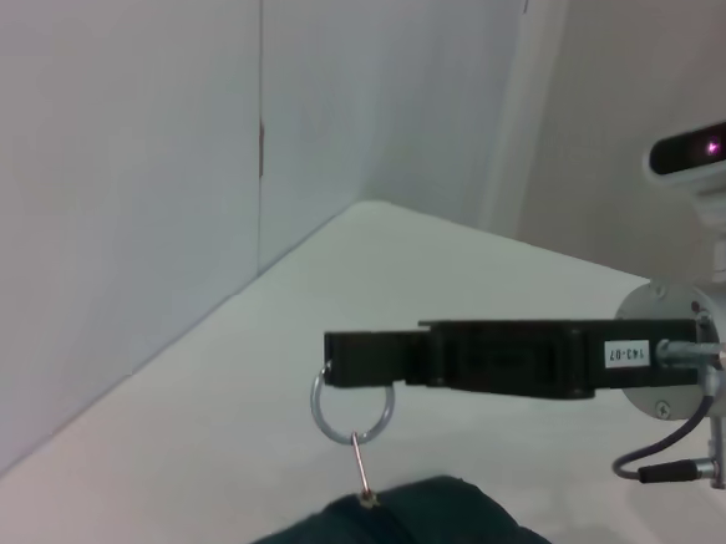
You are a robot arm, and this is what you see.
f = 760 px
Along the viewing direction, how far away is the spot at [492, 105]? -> Its depth is about 1.14 m.
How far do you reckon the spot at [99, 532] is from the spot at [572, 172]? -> Best guess: 1.17 m.
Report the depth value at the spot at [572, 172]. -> I'd say 1.42 m.
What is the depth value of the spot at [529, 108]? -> Looks like 1.33 m.
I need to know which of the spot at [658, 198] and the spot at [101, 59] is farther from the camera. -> The spot at [658, 198] is farther.
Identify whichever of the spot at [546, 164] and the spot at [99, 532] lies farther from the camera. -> That's the spot at [546, 164].
